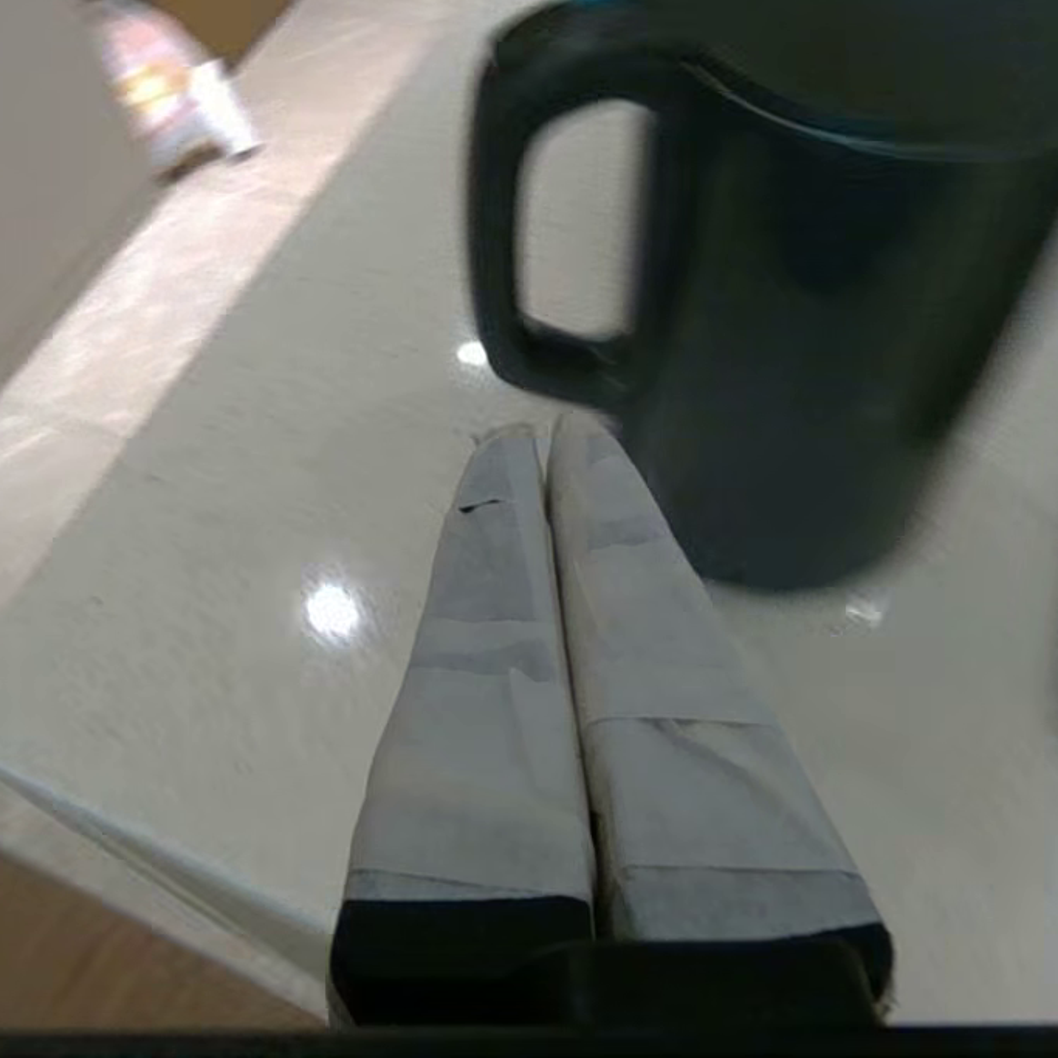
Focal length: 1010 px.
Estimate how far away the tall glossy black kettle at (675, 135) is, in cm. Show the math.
True span ≈ 16.0 cm
Edges: (493, 45), (1013, 304)
Span in pixels = √((1013 − 493)² + (304 − 45)²) = 581 px
Distance from the camera = focal length × true span / span in pixels = 1010 × 16.0 / 581 = 27.8 cm
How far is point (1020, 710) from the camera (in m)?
0.38
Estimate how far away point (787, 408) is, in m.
0.31
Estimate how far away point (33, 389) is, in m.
1.72
